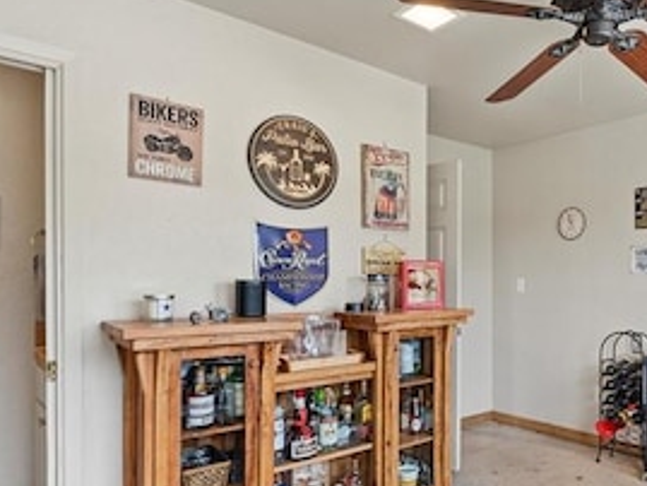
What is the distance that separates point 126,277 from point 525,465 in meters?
2.76

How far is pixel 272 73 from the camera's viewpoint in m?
3.12

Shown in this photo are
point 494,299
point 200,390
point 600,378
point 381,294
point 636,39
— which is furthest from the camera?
point 494,299

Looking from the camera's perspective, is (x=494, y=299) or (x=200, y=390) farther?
(x=494, y=299)

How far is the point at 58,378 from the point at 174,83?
4.47 ft

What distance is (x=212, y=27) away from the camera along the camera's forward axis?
2.99m

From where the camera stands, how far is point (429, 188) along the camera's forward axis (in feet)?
13.4

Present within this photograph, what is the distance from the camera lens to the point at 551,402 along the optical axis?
4.25 meters

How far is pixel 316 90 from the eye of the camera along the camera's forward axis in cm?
323

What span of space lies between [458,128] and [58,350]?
3.14 meters

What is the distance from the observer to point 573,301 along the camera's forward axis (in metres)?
4.13

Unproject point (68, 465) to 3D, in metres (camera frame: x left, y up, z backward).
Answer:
(0.94, -0.92, -2.60)

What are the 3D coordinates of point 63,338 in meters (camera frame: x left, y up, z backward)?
(0.94, -0.40, -2.62)

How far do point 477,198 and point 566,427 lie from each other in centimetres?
222

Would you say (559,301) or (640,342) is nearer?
(640,342)

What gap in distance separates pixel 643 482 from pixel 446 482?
140 cm

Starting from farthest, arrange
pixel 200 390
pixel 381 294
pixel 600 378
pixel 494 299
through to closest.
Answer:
pixel 494 299 → pixel 600 378 → pixel 381 294 → pixel 200 390

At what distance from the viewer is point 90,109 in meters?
2.74

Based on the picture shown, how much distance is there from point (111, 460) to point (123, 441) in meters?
0.09

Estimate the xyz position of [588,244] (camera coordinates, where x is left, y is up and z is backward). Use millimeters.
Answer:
(-2166, -1, -4047)

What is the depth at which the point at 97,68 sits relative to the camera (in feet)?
9.09

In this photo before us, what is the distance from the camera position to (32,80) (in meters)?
3.68

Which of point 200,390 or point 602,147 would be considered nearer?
point 200,390
